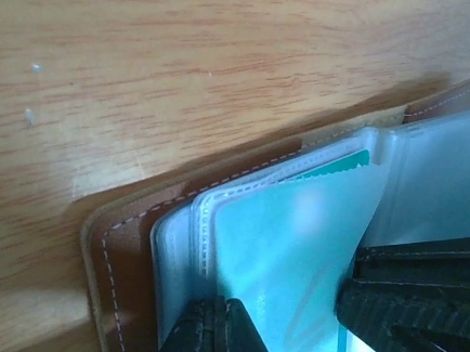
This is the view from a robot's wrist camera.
the teal credit card at (x=287, y=237) lateral offset from jaws ... right by 1.8 cm
vertical aim offset for the teal credit card at (x=287, y=237), gripper frame ... up by 1.3 cm
